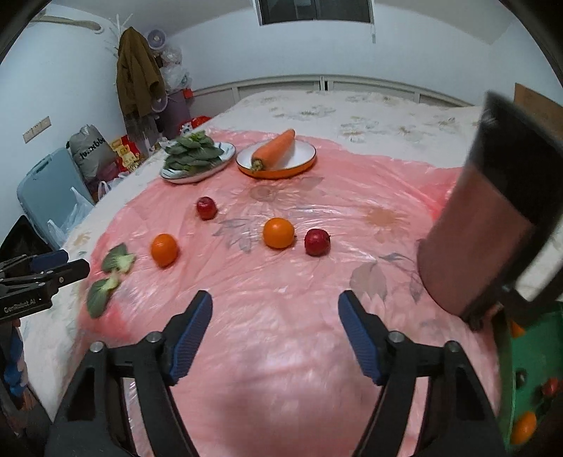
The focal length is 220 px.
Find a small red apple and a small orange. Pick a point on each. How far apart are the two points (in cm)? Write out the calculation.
Small red apple: pixel (317, 240), depth ≈ 25.3 cm
Small orange: pixel (278, 233), depth ≈ 26.7 cm
Gap in the image plane ≈ 4.7 cm
Depth gap = 26.7 − 25.3 = 1.4 cm
Distance = √(gap in the image plane² + depth gap²) = √(4.7² + 1.4²) = 4.9 cm
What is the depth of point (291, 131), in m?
0.481
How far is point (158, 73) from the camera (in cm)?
113.6
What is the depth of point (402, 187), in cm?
33.1
